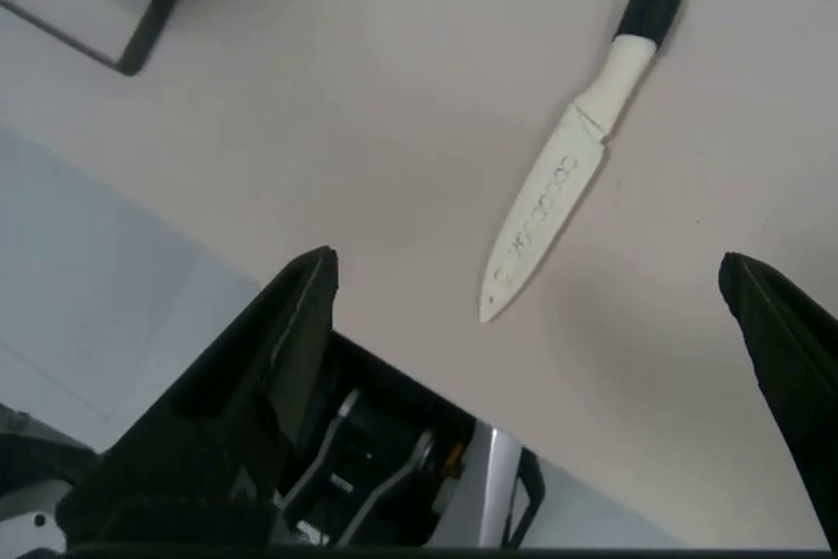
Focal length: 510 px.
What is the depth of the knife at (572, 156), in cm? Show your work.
Actual size ~ 2.8 cm
Edge pixels: (546, 141), (596, 170)
Size in the image = sqrt((596 - 546)**2 + (170 - 141)**2) = 58 px
Distance = focal length * actual size / size in the image = 510 * 2.8 / 58 = 24.6 cm
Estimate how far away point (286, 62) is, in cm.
27.7
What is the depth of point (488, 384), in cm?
25.5
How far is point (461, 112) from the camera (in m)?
0.261
